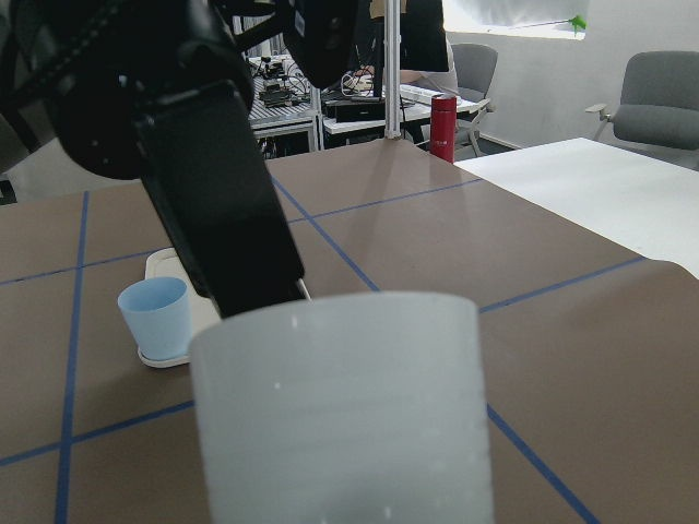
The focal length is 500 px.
camera depth of point x=350, y=263 ... 79.8 centimetres
which farther point x=497, y=336 vs point x=581, y=415 ... point x=497, y=336
camera depth of point x=646, y=68 ... 248.3 centimetres
depth at point x=334, y=502 ... 12.7 centimetres
more distant of point x=344, y=409 / point x=35, y=212 ... point x=35, y=212
